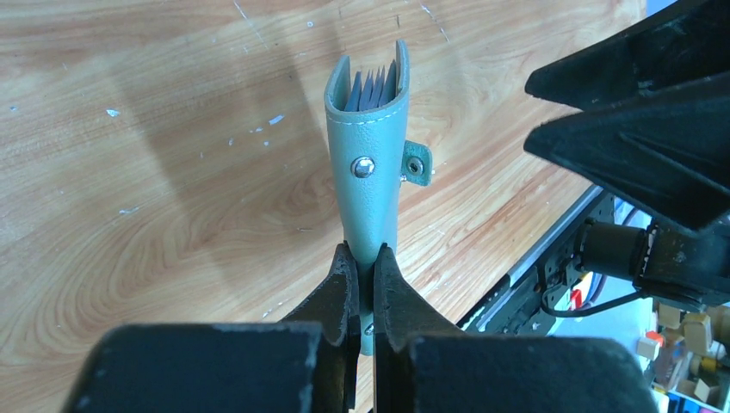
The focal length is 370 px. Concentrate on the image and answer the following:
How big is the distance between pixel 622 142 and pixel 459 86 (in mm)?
148

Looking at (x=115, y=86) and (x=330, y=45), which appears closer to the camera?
(x=115, y=86)

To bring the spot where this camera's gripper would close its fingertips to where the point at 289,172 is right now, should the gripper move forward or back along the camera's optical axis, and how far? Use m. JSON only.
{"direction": "forward", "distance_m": 0.050}

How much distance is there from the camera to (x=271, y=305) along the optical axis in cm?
20.4

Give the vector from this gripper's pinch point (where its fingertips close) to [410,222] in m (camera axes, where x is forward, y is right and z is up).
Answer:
(0.116, 0.029, 0.009)

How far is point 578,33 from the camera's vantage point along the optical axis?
38.9 cm

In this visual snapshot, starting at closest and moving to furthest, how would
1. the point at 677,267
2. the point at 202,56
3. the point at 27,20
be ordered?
the point at 27,20 → the point at 202,56 → the point at 677,267

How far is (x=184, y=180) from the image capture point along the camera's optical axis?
16.6cm

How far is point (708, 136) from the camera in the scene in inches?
5.43

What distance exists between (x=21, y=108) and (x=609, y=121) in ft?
0.718

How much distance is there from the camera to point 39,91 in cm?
13.2

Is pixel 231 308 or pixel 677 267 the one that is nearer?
pixel 231 308

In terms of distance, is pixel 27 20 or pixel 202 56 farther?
pixel 202 56

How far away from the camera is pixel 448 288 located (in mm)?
307

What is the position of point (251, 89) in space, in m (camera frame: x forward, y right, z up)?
(0.180, -0.058, 0.059)

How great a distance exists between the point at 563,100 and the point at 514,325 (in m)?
0.262

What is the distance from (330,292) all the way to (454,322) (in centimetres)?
25.1

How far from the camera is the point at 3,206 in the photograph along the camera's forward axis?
0.427 feet

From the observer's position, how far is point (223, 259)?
18.3 cm

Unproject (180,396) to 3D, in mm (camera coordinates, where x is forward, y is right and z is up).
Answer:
(30, -16, -15)

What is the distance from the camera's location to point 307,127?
20.2 cm

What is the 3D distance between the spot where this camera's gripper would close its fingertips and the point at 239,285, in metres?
0.081

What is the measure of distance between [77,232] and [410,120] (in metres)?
0.190

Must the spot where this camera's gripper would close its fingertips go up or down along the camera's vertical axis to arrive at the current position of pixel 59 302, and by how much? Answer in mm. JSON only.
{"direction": "down", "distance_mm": 19}

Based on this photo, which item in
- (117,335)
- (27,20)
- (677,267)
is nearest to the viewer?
(117,335)

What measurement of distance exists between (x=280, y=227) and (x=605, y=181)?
0.522 ft

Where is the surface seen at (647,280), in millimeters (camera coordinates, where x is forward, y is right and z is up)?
(379, 284, -72)
